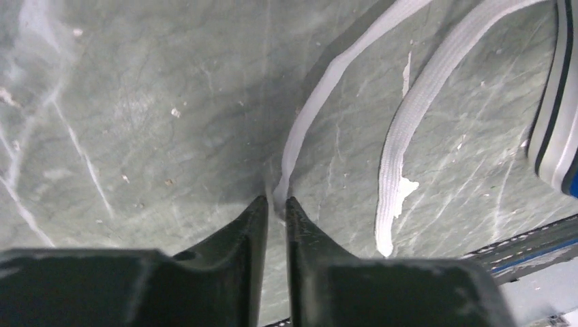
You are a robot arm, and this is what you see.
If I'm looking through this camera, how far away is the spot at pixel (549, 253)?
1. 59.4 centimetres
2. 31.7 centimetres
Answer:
2
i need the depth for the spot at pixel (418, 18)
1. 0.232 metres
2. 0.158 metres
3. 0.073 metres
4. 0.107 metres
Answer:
4
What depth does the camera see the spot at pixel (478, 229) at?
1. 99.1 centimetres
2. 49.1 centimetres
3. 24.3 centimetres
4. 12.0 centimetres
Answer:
3
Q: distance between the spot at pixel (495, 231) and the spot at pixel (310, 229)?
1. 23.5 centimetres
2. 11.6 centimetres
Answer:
1
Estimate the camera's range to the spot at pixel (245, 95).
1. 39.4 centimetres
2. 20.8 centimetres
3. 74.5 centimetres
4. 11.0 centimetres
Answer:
4
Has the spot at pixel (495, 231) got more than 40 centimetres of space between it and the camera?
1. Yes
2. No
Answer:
2
